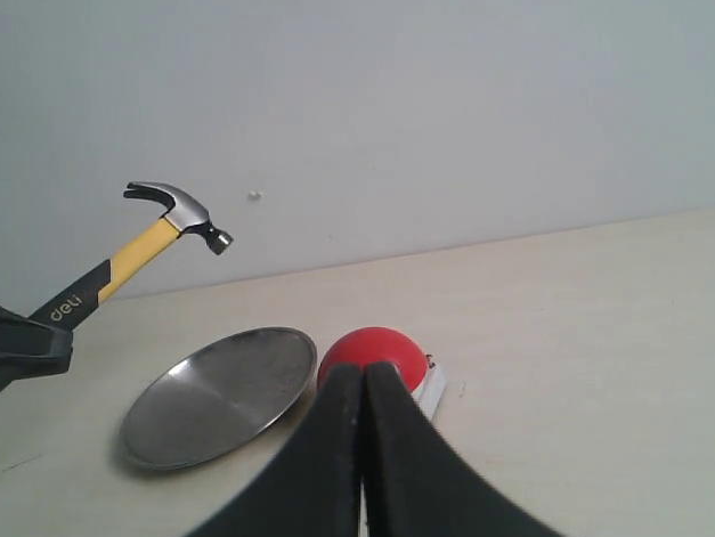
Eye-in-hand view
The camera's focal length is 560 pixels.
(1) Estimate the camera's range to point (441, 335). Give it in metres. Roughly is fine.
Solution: Estimated at 0.54m.
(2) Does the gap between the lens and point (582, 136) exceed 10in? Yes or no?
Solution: Yes
